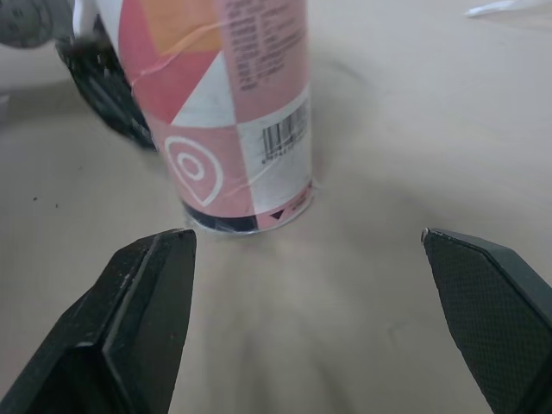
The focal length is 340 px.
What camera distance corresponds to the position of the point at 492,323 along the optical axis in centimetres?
7.0

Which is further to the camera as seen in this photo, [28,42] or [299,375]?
[28,42]

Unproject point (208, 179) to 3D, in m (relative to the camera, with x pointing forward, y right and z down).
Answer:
(0.132, -0.027, -0.011)

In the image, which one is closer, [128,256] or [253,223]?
[128,256]

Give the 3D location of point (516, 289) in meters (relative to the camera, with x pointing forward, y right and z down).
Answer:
(0.064, 0.046, 0.016)

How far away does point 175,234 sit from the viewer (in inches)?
3.35

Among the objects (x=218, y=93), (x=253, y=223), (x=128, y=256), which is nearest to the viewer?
(x=128, y=256)

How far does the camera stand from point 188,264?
0.302 ft

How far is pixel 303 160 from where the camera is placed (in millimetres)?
145

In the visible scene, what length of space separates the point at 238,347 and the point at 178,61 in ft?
0.33

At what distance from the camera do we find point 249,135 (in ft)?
0.40

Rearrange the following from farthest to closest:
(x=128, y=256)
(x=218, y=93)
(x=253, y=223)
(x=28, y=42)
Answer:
(x=28, y=42), (x=253, y=223), (x=218, y=93), (x=128, y=256)

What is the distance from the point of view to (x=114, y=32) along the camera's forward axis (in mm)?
104

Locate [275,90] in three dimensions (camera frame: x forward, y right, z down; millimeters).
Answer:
(114, 0, -39)

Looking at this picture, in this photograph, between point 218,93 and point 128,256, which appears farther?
point 218,93

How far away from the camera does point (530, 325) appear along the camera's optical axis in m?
0.06

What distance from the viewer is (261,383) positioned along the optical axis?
11.8cm

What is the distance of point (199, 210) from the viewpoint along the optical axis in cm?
14.7

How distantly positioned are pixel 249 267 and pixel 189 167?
0.168 feet

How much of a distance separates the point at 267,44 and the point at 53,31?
20.1cm

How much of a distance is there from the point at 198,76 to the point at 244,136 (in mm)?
26

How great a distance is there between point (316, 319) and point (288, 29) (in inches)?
4.05

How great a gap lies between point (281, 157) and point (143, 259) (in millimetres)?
77
